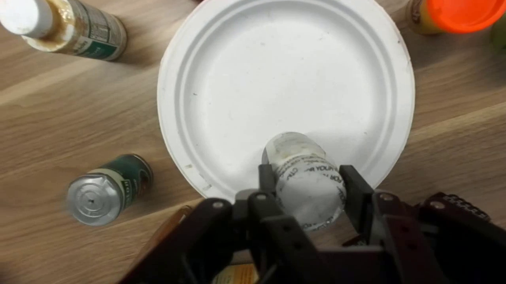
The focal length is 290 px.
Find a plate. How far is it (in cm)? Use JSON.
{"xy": [278, 66], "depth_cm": 25.8}
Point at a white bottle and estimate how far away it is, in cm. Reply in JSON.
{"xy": [310, 184], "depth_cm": 15.1}
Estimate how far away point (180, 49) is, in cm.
24.6
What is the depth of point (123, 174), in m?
0.247
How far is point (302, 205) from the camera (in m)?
0.154
